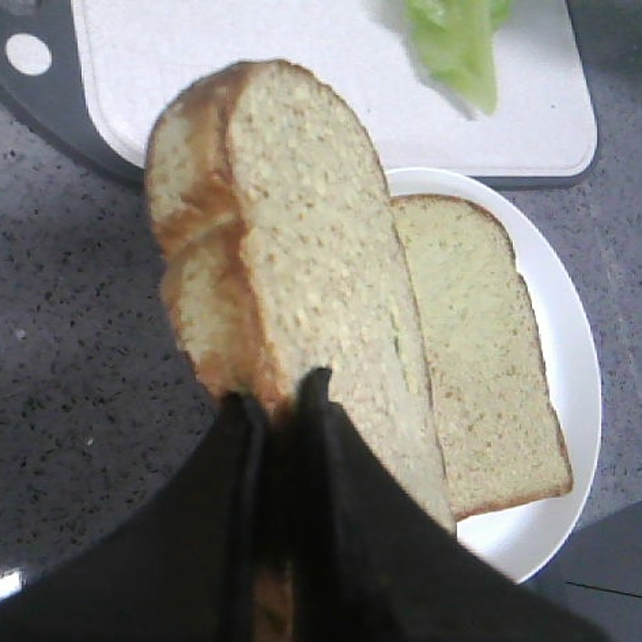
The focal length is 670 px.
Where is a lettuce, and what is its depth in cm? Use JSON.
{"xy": [453, 30], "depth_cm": 33.9}
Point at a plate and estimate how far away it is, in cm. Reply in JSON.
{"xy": [520, 537], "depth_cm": 30.3}
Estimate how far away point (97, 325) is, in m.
0.239
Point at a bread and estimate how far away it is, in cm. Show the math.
Location: (498, 427)
Edges: (454, 199), (514, 505)
Apparent span = √((514 - 454)² + (505 - 199)²) = 312 px
Actual span ≈ 14.0 cm
Depth = focal length × actual span / apparent span = 670 × 14.0 / 312 = 30.1 cm
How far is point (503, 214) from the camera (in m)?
0.330
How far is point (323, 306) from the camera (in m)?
0.141
